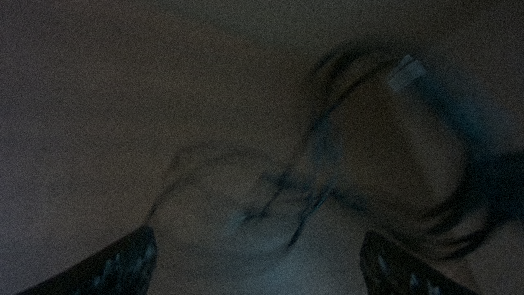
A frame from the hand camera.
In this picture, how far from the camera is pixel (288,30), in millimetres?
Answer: 639
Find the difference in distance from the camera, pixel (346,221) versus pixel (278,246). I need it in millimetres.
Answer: 115
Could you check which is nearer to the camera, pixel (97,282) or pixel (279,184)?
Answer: pixel (97,282)
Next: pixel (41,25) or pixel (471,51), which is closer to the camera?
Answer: pixel (41,25)
